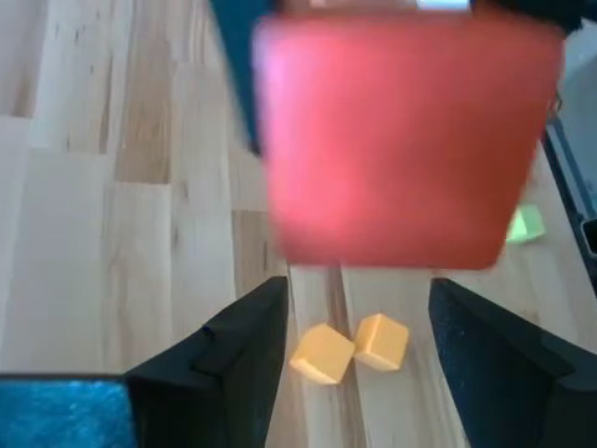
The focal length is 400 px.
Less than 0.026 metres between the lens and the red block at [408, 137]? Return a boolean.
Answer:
false
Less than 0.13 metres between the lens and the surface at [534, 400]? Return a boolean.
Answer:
true
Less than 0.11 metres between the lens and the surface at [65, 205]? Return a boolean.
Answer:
false
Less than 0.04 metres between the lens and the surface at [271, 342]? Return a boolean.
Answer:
false
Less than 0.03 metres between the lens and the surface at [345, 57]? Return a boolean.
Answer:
false
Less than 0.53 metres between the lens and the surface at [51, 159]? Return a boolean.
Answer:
true
